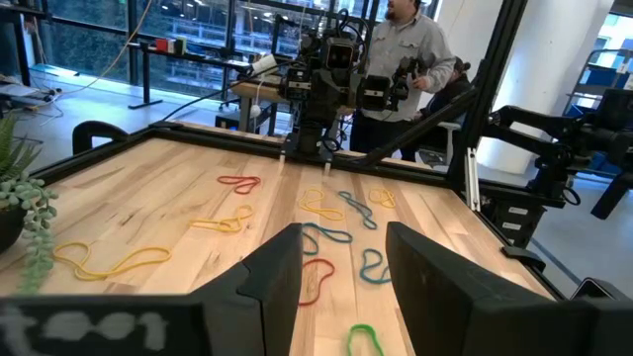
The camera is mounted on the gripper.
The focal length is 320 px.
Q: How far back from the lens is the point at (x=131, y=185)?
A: Around 0.509 meters
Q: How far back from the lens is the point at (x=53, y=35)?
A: Around 4.020 meters
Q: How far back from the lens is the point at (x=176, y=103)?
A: Around 4.336 meters
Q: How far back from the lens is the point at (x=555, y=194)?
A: Around 0.764 meters
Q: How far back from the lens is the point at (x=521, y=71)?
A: Around 3.511 meters
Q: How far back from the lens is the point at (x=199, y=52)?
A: Around 4.087 meters
